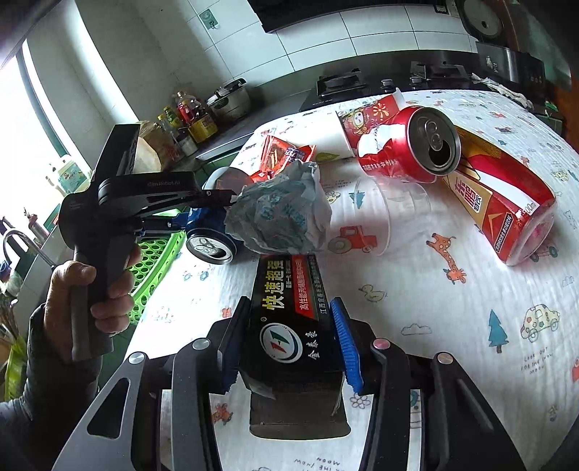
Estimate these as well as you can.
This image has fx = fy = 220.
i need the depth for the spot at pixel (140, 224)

17 cm

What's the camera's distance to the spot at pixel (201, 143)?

91 cm

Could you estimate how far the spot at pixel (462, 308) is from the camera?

12 cm

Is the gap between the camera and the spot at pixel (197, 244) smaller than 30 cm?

yes

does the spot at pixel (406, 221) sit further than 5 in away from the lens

yes

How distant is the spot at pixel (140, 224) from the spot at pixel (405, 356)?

22 cm

